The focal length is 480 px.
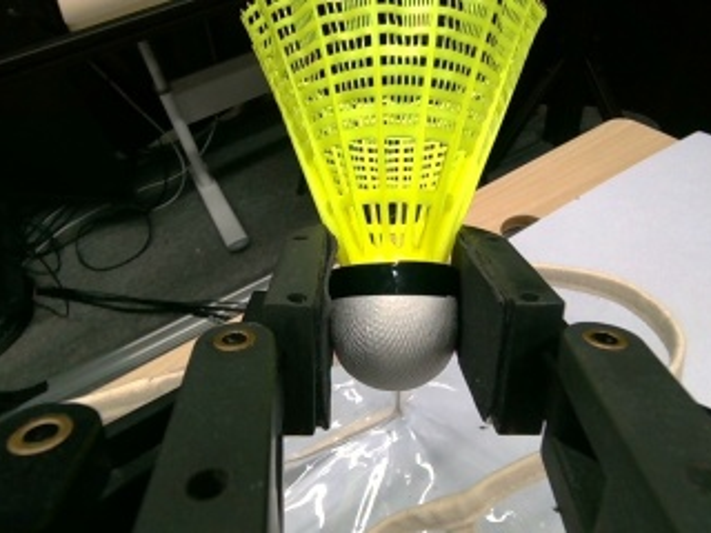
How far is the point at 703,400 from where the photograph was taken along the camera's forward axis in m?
0.347

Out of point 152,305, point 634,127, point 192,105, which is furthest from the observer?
point 192,105

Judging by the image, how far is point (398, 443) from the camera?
0.357 metres

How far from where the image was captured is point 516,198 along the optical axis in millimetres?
547

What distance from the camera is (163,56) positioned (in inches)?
56.39

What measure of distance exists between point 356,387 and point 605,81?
1384 millimetres

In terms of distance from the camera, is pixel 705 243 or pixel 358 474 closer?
pixel 358 474

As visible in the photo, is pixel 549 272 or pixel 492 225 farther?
pixel 492 225

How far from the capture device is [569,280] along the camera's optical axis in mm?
201

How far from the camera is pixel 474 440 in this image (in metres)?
0.351

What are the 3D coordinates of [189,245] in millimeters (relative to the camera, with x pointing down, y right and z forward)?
(-68, -533, 1555)

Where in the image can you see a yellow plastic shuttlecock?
[394,123]

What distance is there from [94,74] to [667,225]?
1705 millimetres

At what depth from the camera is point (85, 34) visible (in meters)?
0.899

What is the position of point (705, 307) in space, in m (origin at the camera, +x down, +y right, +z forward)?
(0.035, 0.293, 0.398)

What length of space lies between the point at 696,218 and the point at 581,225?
0.357 ft

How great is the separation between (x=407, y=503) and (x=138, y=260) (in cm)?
142.7

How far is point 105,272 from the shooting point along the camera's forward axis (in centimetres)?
152.8
